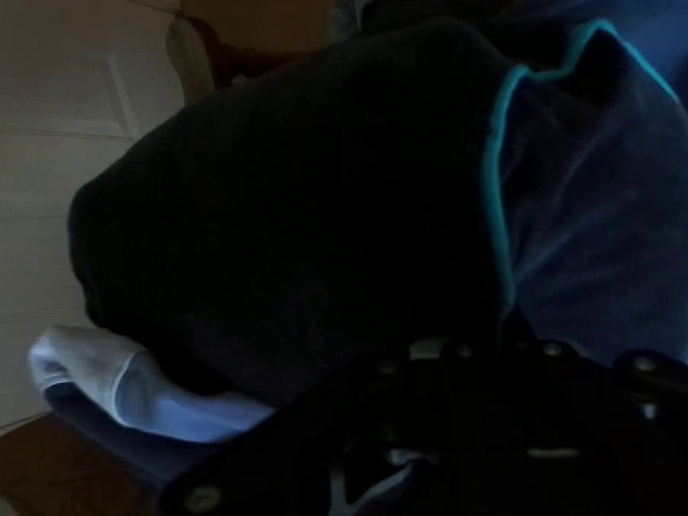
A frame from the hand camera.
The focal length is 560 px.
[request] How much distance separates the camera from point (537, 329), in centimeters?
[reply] Approx. 14.8cm.
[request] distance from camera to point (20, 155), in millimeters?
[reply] Approx. 1134mm.
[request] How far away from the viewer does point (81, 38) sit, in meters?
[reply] Approx. 1.348m.
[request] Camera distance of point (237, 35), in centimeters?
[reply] Approx. 151.6cm.
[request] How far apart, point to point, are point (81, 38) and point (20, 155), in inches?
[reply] Approx. 15.0in.
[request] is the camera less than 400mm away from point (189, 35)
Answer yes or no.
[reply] No.
